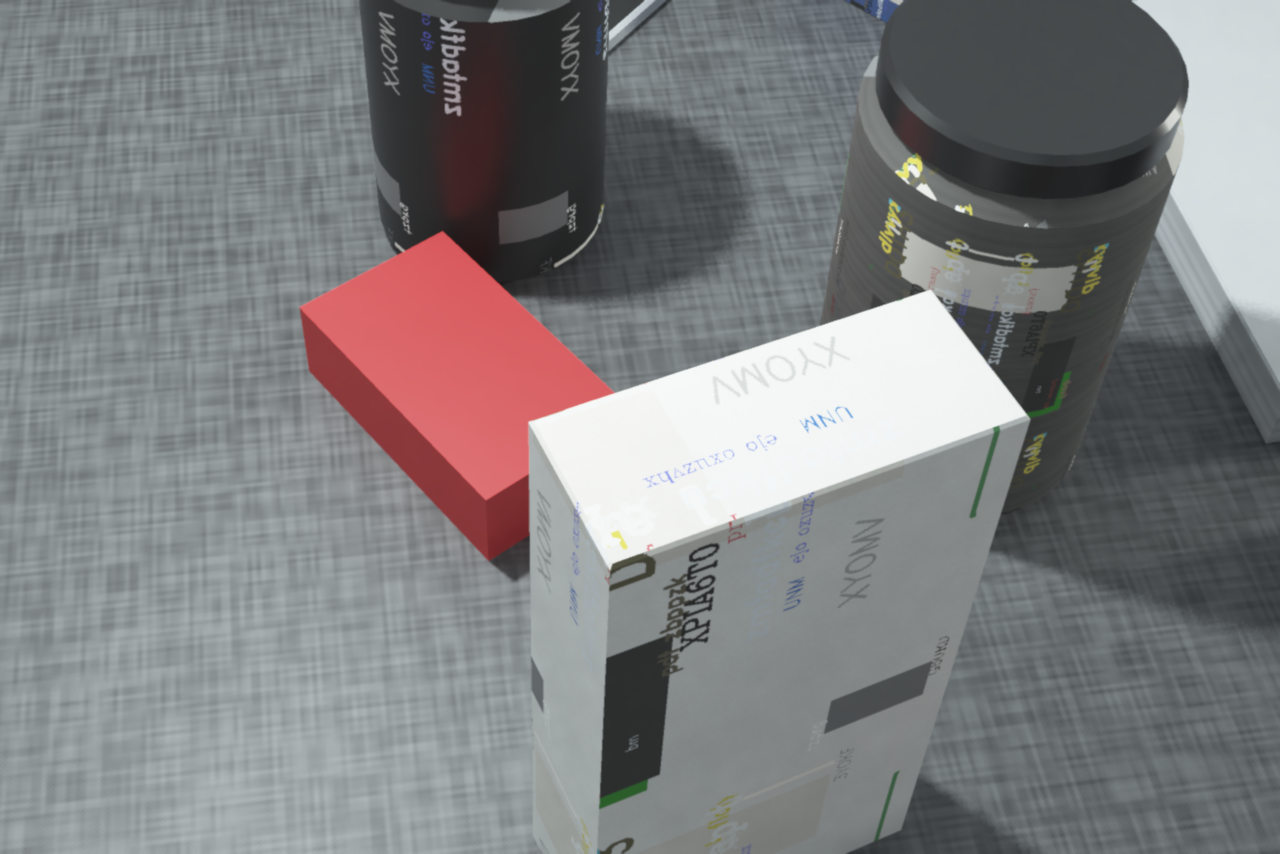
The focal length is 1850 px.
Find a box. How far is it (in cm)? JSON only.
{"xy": [760, 587], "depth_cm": 37.4}
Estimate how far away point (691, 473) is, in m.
0.358
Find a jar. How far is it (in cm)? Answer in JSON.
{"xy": [1014, 192], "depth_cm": 47.0}
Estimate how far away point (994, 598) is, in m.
0.559
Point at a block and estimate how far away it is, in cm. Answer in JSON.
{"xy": [446, 381], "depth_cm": 56.5}
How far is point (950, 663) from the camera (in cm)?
44.1
